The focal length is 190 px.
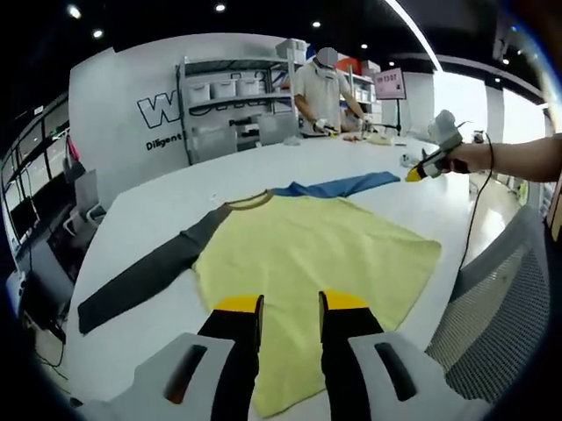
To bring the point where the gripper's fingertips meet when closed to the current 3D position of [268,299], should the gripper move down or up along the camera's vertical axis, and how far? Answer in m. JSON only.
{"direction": "down", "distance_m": 0.064}

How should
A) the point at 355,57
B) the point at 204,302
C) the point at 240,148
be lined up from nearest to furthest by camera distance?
the point at 204,302
the point at 240,148
the point at 355,57

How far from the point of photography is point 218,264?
0.907 feet

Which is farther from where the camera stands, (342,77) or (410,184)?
(342,77)

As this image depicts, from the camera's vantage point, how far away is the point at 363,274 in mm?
237

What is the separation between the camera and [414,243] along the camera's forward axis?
0.881ft

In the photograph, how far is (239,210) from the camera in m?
0.426

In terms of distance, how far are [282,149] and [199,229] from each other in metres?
0.817

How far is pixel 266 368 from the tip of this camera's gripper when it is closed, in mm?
112

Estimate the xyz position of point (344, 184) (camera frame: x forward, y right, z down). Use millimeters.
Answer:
(511, 168, -73)

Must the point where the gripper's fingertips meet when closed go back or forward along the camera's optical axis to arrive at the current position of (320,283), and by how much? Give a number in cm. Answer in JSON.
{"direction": "forward", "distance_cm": 10.8}

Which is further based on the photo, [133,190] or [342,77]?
[342,77]

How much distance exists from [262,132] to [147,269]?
2.181 meters

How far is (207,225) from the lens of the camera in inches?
14.90

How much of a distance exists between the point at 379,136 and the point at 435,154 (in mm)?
1106

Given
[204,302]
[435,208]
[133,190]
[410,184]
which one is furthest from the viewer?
[133,190]

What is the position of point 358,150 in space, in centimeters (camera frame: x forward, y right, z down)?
(93.0, 40.0, -32.7)

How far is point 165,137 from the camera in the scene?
2.019m

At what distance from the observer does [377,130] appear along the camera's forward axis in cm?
180.0

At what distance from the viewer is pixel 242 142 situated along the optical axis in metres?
2.137

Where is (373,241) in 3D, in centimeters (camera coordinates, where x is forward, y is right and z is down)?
(29.3, 15.1, 5.4)

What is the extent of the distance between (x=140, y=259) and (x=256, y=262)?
259 millimetres

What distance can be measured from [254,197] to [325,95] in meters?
1.312

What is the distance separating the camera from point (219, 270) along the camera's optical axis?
0.870 feet

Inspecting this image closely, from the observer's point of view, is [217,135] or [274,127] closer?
[217,135]

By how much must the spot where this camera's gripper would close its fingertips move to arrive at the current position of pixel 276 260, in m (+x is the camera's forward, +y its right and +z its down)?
(0.155, -0.012, 0.027)

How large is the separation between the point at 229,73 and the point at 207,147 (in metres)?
1.452
